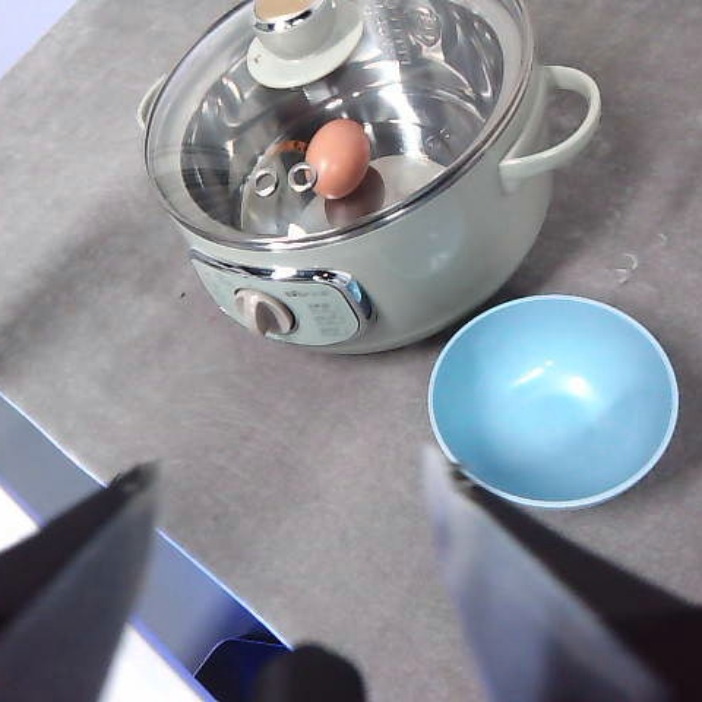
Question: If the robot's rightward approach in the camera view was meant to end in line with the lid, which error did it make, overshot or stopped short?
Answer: Stopped short.

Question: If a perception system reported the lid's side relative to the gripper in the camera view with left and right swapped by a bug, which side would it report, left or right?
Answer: Left.

